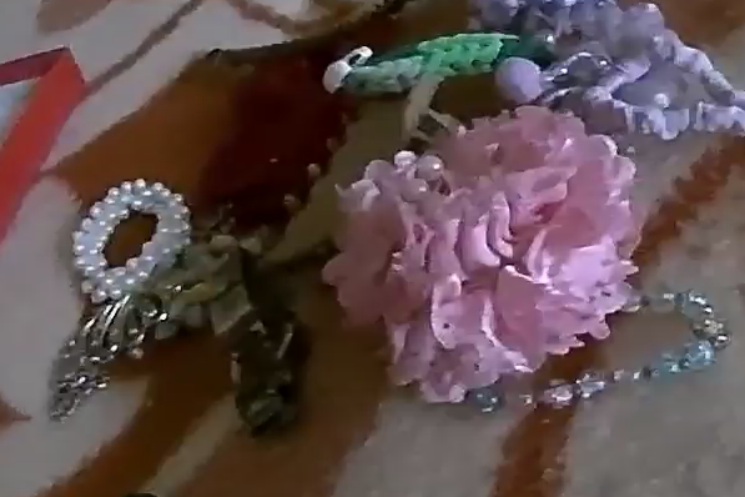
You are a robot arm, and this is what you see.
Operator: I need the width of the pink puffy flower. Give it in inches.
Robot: 3.3 inches.
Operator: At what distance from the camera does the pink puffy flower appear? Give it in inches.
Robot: 7.5 inches.
